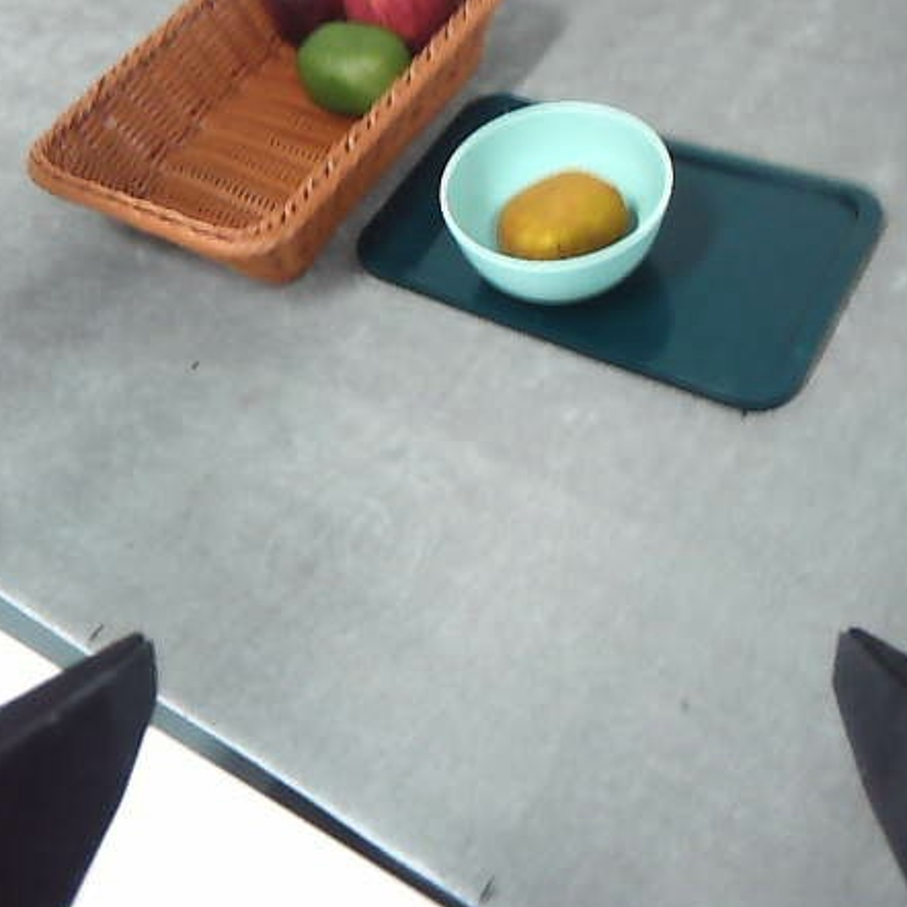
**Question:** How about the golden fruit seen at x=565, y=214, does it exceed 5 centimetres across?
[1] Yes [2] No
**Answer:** 1

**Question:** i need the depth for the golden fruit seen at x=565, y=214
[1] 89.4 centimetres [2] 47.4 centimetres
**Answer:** 2

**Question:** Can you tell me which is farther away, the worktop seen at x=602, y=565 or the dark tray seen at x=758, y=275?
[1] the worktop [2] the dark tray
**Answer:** 2

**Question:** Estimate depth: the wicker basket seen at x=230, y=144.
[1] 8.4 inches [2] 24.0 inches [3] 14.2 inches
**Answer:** 2

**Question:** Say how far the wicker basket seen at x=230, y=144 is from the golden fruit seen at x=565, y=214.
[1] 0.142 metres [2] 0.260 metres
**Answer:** 2

